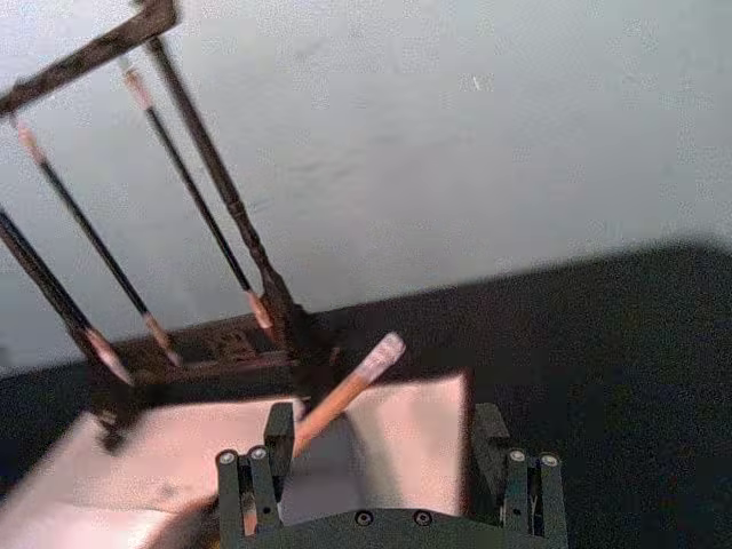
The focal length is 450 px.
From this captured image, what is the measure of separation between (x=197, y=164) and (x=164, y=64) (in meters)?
0.23

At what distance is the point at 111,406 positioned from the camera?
19.48 inches

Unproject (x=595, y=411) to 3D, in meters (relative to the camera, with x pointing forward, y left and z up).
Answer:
(0.315, -0.163, -0.096)

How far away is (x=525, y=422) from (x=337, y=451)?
139mm

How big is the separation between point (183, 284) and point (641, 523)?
56.6cm

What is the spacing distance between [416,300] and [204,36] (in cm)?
35.4

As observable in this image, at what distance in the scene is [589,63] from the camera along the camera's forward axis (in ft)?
1.25

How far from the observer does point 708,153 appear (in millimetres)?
400

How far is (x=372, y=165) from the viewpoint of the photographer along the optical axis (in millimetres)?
474

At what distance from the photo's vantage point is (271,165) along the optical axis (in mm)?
499

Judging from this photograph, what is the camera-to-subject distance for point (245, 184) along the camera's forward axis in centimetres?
51.8

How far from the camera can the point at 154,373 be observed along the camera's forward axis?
47.5 centimetres

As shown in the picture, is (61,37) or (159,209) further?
(159,209)

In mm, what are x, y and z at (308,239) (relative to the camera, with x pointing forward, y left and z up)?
(540, 66, 42)

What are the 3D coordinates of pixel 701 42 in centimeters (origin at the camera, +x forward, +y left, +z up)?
(35.9, -27.1, 18.6)

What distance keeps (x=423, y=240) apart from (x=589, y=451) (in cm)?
27.7

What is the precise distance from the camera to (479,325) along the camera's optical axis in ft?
1.46

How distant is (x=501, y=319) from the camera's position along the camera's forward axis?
439 mm

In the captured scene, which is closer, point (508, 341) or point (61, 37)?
point (508, 341)

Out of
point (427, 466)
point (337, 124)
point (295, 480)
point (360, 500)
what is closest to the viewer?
point (360, 500)

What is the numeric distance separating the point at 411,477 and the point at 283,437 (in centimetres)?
20.9

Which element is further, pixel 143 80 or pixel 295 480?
pixel 143 80

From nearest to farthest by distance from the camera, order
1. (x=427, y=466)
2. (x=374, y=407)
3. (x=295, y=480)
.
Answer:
1. (x=295, y=480)
2. (x=427, y=466)
3. (x=374, y=407)
